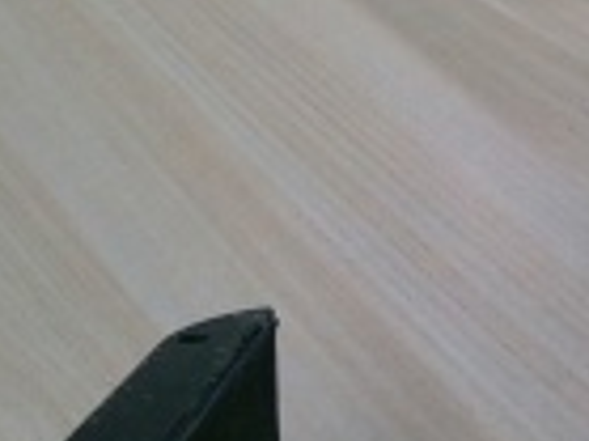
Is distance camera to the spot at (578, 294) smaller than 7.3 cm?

No

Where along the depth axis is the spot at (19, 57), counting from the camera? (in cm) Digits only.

21.9

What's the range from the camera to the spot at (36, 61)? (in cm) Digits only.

21.7

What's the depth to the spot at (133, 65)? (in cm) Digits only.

20.8

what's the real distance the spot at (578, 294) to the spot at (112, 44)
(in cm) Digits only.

11.9

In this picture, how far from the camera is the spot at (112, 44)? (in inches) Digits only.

8.4

